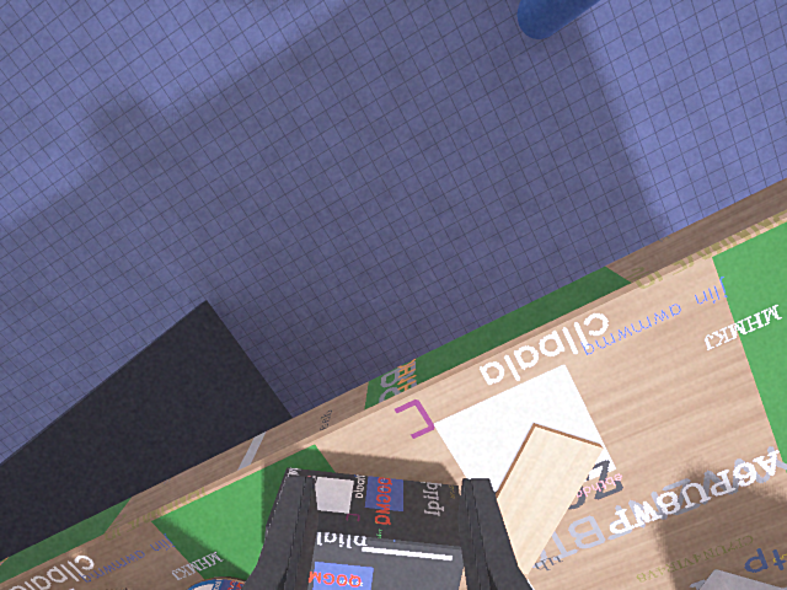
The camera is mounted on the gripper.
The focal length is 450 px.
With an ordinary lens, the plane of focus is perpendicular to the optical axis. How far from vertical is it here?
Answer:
Approximately 71°.
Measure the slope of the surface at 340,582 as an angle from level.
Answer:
Approximately 0°.
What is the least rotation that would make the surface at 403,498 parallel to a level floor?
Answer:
Approximately 90°.
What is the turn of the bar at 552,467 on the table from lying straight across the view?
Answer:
Approximately 71°.
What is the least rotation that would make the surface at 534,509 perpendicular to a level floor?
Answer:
Approximately 90°.
